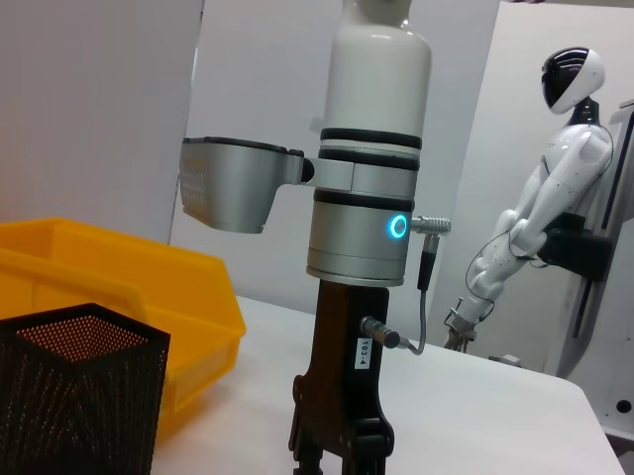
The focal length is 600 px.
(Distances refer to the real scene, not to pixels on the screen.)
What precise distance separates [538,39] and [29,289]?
241.7 centimetres

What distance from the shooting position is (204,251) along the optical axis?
0.918 meters

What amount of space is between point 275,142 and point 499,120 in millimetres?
1869

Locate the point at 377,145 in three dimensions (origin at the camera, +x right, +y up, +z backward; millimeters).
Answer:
(36, 51, -328)

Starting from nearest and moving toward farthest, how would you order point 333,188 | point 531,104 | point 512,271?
point 333,188
point 512,271
point 531,104

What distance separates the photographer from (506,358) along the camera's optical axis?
2.240 m

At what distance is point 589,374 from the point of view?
78.60 inches

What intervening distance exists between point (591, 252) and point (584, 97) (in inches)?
19.91

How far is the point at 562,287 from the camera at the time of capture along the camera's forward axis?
99.59 inches

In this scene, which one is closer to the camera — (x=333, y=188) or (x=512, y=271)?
(x=333, y=188)

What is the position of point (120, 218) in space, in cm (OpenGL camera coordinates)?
(-24.5, 2.8, -78.1)

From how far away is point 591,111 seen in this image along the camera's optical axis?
1.969m

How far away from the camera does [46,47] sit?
584 mm

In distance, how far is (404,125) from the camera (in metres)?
0.331

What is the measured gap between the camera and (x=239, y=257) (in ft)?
2.975

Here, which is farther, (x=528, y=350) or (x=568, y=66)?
(x=528, y=350)

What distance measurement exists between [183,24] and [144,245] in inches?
15.83

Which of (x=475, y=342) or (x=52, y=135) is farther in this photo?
(x=475, y=342)

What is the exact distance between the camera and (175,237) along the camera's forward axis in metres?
0.924

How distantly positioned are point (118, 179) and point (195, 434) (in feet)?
1.282

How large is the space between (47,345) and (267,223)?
1.737ft

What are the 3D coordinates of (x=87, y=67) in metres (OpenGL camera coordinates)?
(-0.239, 0.185, -0.653)

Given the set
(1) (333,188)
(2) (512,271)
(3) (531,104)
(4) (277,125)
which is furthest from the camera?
(3) (531,104)
